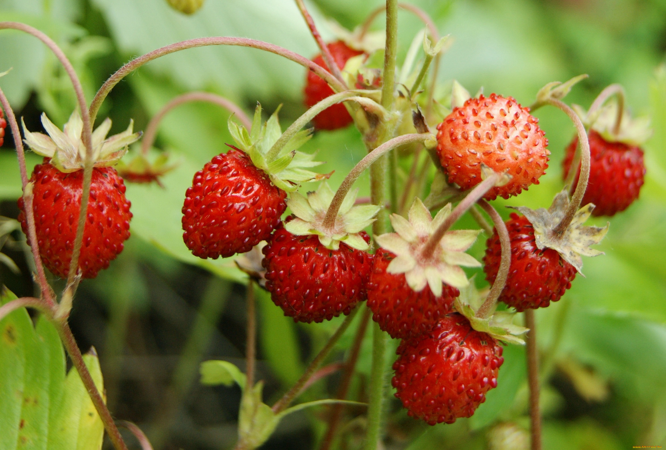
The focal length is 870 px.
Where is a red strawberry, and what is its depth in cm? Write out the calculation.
Position in the image: (66, 217)
Edge pixels: (43, 163), (107, 266)
Span in the image = √((107 - 43)² + (266 - 163)²) = 121 px
Physical span ≈ 1.4 cm
Distance from the camera = focal length · physical span / span in the image = 870 · 1.4 / 121 = 10.1 cm
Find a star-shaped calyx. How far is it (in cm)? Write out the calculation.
Position in the image: (74, 145)
Edge pixels: (24, 141), (136, 140)
Span in the image = √((136 - 24)² + (141 - 140)²) = 112 px
Physical span ≈ 1.3 cm
Distance from the camera = focal length · physical span / span in the image = 870 · 1.3 / 112 = 10.1 cm
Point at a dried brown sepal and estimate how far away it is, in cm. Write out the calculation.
Position in the image: (570, 236)
Edge pixels: (511, 206), (603, 254)
Span in the image = √((603 - 511)² + (254 - 206)²) = 104 px
Physical span ≈ 1.2 cm
Distance from the camera = focal length · physical span / span in the image = 870 · 1.2 / 104 = 10.0 cm
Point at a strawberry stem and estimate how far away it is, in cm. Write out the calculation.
Position in the image: (206, 42)
Edge pixels: (102, 84), (330, 72)
Span in the image = √((330 - 102)² + (84 - 72)²) = 228 px
Physical span ≈ 2.6 cm
Distance from the camera = focal length · physical span / span in the image = 870 · 2.6 / 228 = 9.9 cm
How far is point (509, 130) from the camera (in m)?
0.10
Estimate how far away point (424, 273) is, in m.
0.09
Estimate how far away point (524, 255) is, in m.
0.10
